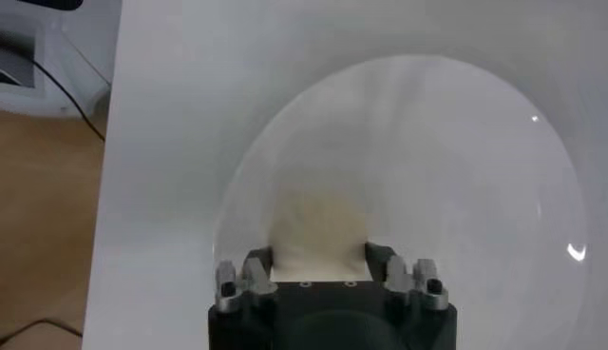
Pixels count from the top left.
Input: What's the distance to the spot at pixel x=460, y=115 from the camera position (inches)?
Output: 9.8
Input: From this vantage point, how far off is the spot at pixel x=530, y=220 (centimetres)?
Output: 27.0
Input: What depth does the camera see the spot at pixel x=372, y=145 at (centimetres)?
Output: 24.4
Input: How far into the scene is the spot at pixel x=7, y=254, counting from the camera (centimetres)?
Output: 88.1
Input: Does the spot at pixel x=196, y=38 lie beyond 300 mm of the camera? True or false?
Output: False
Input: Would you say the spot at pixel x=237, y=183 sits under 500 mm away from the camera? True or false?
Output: True
